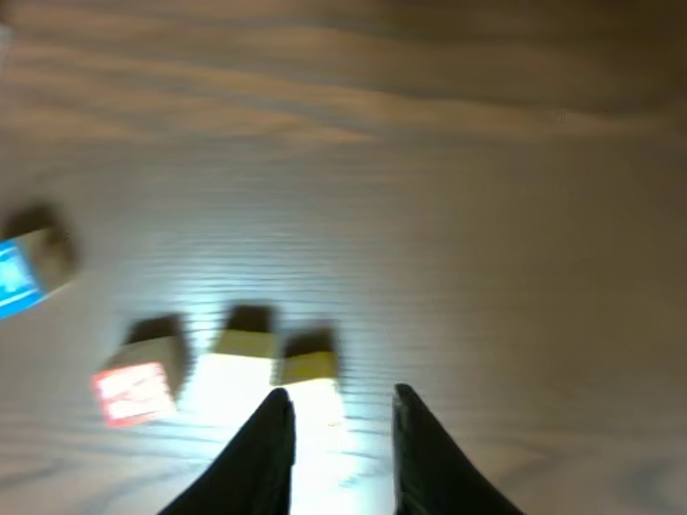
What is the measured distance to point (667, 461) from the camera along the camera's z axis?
0.909ft

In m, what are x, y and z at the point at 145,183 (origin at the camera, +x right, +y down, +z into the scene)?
(-0.096, -0.036, 0.223)

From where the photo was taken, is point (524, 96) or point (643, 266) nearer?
point (524, 96)

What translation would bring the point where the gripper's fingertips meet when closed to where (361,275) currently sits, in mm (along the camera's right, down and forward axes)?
(11, -25, 145)

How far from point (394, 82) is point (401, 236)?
7.4cm

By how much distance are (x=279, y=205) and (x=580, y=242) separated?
156 mm

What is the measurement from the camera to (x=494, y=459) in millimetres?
271

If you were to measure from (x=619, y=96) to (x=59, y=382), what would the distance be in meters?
0.32

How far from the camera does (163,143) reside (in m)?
0.22

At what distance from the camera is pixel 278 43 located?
212 millimetres

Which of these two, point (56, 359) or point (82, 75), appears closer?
point (82, 75)

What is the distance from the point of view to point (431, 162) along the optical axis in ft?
0.75

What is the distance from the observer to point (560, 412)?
0.27m

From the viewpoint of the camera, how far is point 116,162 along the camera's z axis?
220mm

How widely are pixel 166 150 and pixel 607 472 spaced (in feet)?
1.00

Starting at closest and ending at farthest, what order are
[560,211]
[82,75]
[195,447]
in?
[82,75] < [560,211] < [195,447]

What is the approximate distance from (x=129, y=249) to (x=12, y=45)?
10.5 centimetres

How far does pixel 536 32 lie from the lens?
21.7 cm

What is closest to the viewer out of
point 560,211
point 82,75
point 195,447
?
point 82,75

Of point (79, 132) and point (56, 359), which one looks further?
point (56, 359)

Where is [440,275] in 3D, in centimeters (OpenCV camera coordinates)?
(5.0, 0.9, 24.2)

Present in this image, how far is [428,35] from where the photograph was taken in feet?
0.70

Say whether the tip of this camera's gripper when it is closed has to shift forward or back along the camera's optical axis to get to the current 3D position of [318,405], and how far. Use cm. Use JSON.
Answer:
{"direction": "forward", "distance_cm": 14.3}

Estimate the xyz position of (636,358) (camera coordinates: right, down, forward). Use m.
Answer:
(0.163, 0.056, 0.259)

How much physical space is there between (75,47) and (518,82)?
0.21 metres

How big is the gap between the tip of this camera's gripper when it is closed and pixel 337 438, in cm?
18.1

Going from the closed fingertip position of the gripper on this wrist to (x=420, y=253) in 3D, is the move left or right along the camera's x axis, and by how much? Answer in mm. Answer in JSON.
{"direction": "right", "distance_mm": 41}
